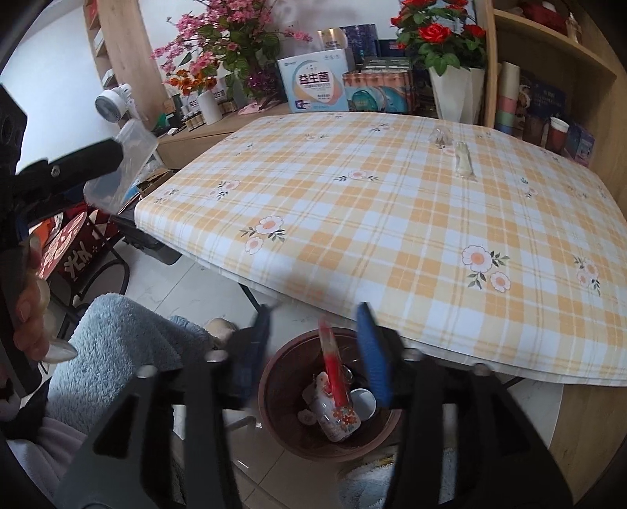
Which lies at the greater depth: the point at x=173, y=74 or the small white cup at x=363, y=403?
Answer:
the point at x=173, y=74
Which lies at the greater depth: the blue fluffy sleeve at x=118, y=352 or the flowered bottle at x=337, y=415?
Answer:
the flowered bottle
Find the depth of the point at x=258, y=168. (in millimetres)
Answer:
around 463 millimetres
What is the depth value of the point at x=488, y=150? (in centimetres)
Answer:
around 37.9 centimetres
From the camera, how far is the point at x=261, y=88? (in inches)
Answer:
around 37.9 inches
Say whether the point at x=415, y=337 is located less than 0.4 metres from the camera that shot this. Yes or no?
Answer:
yes
